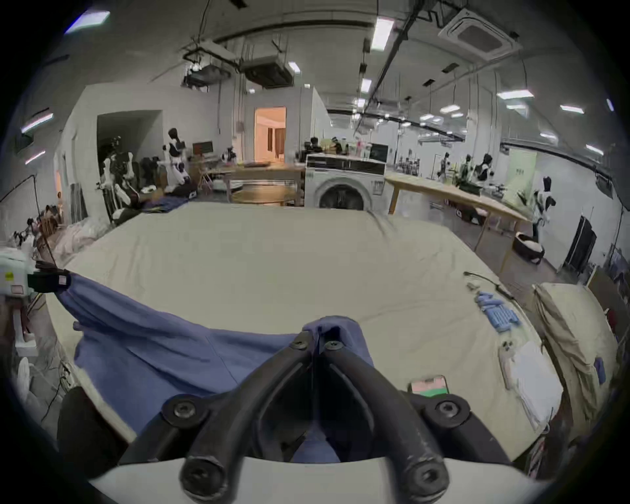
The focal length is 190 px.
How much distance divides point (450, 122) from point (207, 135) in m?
8.743

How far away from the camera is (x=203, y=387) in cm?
15.9

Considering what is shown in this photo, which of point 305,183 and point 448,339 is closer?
point 448,339

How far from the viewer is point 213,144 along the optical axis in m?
4.806

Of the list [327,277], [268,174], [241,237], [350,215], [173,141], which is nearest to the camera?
[327,277]

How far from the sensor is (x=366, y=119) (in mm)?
5842

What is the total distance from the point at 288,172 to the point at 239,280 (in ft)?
3.965

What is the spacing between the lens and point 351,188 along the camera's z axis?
4.406 feet

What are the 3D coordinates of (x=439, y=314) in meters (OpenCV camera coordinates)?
(0.304, 0.153, 0.376)

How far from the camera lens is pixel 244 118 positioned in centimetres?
501.1

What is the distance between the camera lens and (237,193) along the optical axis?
73.44 inches

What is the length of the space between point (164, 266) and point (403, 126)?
8138mm

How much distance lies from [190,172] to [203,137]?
1.666 meters

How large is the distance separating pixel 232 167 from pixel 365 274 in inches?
66.23

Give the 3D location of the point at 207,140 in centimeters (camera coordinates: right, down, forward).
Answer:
(-335.0, -348.7, 452.8)

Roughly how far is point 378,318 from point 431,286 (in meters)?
0.225

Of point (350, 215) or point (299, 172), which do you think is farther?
point (299, 172)

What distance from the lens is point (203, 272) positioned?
472mm

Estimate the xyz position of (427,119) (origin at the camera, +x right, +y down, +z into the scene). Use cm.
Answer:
(439.6, -519.6, 524.1)

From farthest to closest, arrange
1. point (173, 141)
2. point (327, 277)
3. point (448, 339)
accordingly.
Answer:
point (173, 141) → point (327, 277) → point (448, 339)

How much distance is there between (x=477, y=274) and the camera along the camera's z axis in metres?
0.521

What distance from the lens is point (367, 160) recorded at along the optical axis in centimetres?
121.1
